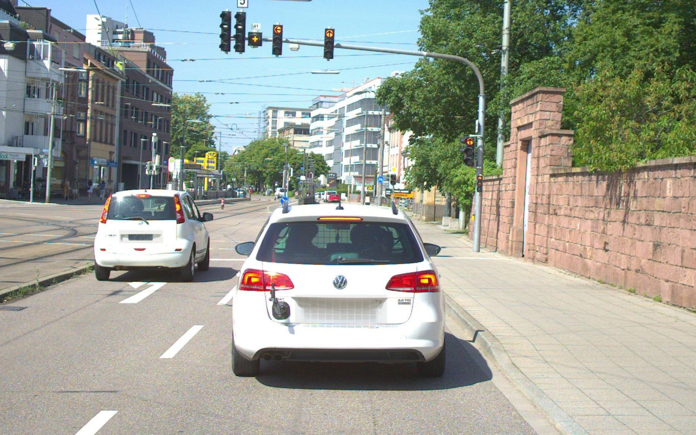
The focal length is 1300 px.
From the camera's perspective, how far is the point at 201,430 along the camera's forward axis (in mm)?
8668

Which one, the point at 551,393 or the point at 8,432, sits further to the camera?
the point at 551,393

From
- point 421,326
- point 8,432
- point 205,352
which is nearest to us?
point 8,432

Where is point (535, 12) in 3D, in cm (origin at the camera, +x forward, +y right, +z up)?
(4716, 681, 738)

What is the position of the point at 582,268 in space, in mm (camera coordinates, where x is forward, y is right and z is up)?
(24535, 4420, -950)

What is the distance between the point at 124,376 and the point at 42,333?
3.50 m

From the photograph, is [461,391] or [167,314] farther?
[167,314]

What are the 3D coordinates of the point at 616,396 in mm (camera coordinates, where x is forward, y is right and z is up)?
(9975, 2061, -1361)

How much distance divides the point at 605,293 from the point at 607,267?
270cm

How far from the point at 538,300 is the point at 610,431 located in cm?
966

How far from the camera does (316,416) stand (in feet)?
30.0

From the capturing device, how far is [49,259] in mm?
26139

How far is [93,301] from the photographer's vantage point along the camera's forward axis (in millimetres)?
18481

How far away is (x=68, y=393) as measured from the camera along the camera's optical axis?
1016 centimetres

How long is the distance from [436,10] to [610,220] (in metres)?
28.1

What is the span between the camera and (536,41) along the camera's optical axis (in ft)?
148

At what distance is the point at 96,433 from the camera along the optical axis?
8314 mm

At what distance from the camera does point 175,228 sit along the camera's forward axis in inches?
866

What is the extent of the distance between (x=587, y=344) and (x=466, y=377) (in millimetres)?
2153

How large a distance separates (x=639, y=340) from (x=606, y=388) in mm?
3063

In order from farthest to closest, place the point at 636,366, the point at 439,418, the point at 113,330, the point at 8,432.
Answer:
the point at 113,330, the point at 636,366, the point at 439,418, the point at 8,432

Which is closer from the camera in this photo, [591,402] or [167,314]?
[591,402]

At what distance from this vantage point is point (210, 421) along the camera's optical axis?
8822mm
